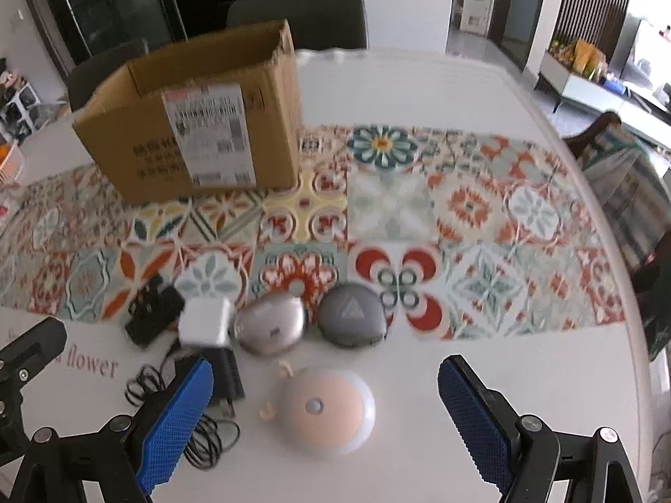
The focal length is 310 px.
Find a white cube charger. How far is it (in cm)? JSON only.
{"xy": [206, 325], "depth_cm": 24.2}
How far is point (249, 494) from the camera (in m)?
0.201
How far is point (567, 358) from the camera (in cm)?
22.8
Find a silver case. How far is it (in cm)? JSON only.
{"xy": [270, 323], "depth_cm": 23.9}
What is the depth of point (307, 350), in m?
0.256
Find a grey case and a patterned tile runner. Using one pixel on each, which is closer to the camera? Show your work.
Grey case: at (350, 315), depth ≈ 23.9 cm
Patterned tile runner: at (471, 229), depth ≈ 30.2 cm
Depths: 23.9 < 30.2
Answer: grey case
